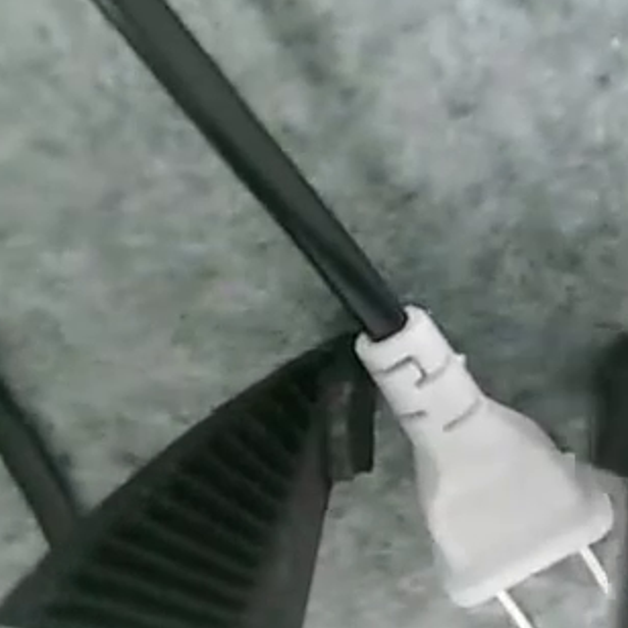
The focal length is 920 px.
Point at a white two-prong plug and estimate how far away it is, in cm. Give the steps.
Pixel: (512, 506)
Opposite edges: (388, 338), (543, 568)
Apparent size = √((543 - 388)² + (568 - 338)²) = 277 px
Actual size ≈ 3.4 cm
Distance from the camera = focal length × actual size / apparent size = 920 × 3.4 / 277 = 11.3 cm
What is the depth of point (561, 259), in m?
0.12
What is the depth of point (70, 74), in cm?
10.2
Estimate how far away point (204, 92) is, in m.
0.10
